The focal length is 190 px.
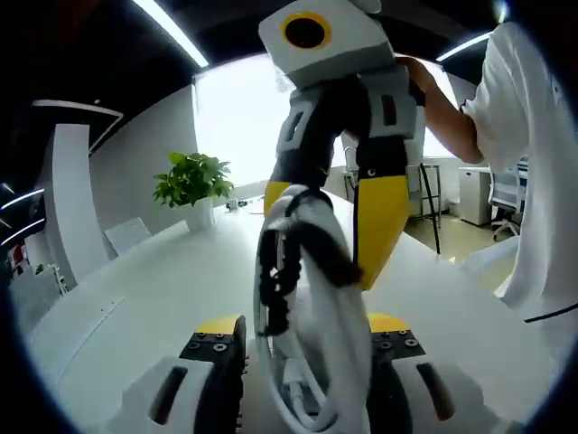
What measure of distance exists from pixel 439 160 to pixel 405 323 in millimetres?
3052

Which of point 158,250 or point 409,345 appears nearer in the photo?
point 409,345

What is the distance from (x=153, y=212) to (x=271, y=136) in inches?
75.56

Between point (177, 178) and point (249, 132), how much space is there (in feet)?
5.528

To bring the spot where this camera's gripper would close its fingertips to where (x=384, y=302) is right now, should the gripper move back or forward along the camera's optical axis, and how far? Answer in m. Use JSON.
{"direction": "forward", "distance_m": 0.045}

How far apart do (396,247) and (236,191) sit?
2126 mm

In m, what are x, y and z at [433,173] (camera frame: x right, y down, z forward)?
(1.926, -0.780, 2.108)

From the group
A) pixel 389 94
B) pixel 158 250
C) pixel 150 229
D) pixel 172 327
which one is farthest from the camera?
pixel 150 229

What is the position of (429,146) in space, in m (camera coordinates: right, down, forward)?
(1.924, -1.201, 2.103)

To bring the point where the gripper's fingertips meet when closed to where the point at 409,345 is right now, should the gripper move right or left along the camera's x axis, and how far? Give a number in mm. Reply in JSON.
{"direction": "right", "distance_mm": 54}

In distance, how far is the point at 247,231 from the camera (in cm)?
55.3

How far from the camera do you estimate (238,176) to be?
86.09 inches

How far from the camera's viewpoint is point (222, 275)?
0.304m

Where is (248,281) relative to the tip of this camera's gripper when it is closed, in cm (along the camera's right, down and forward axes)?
(-7.0, 2.8, 14.5)

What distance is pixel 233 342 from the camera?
7.4cm

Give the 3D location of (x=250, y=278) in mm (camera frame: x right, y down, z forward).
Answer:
(-71, 77, 278)

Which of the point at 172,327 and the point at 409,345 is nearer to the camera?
the point at 409,345

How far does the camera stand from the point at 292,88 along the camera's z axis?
75.08 inches

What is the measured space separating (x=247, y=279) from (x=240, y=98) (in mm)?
2445

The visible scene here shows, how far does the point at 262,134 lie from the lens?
2.070 metres

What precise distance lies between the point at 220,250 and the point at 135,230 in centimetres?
123.0

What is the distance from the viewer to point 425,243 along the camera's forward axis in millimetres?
1732

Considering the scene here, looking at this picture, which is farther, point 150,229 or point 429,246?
point 150,229

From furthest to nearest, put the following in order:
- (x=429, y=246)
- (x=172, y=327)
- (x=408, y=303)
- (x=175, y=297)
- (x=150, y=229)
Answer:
(x=150, y=229) > (x=429, y=246) > (x=175, y=297) > (x=172, y=327) > (x=408, y=303)

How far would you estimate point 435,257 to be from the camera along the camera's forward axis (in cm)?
21.0

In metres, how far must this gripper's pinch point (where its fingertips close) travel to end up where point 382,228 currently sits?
0.078

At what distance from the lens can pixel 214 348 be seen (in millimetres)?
66
